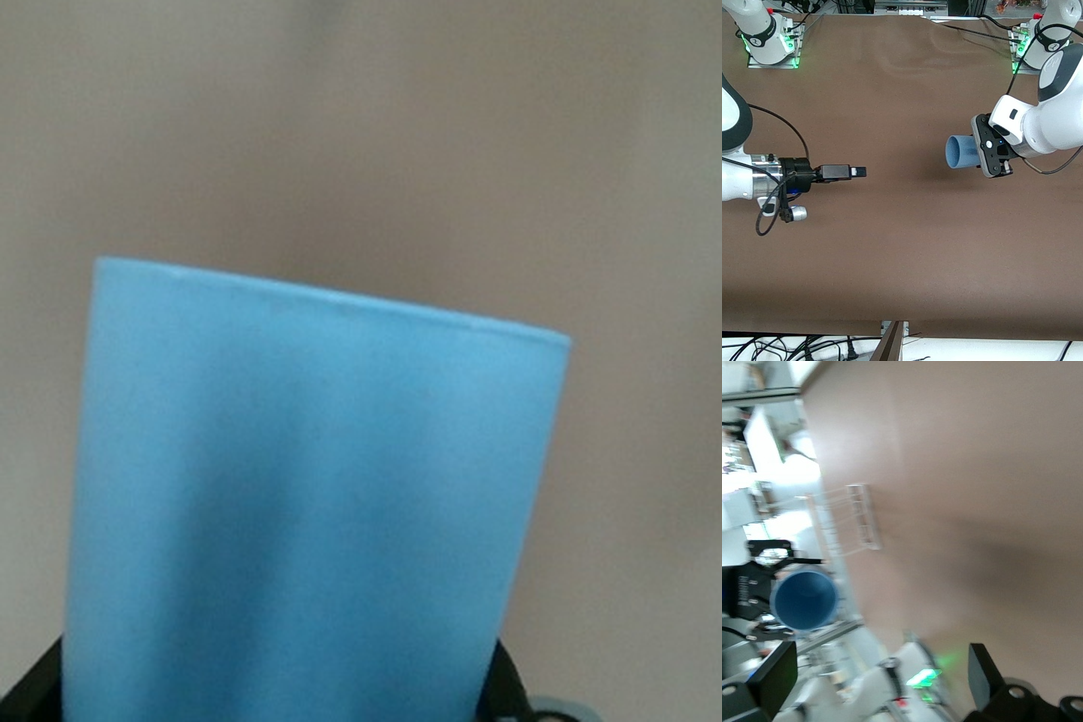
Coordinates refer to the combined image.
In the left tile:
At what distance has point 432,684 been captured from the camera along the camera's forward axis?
107 millimetres

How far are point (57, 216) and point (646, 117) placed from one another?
0.45 meters

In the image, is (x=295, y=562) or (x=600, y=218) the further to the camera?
(x=600, y=218)

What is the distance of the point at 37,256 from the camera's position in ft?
1.38

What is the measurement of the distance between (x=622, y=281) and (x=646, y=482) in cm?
14.7

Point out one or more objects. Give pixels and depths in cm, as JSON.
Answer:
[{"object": "cup", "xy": [314, 565], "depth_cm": 9.4}]

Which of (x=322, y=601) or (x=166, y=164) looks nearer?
(x=322, y=601)

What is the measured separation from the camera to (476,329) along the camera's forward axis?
0.302 ft

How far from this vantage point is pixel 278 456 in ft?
0.30

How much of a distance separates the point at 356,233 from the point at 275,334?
41.3 centimetres

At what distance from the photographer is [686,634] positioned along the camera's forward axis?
53.5cm

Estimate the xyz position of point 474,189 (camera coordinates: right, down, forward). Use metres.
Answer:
(0.079, -0.120, 0.527)

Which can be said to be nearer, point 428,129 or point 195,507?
point 195,507

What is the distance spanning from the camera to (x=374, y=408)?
0.09 metres

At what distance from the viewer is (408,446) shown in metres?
0.09

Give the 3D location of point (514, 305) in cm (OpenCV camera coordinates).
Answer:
(10.7, -3.9, 52.5)

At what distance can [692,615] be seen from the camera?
1.770 ft

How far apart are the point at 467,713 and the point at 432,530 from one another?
3.9 centimetres
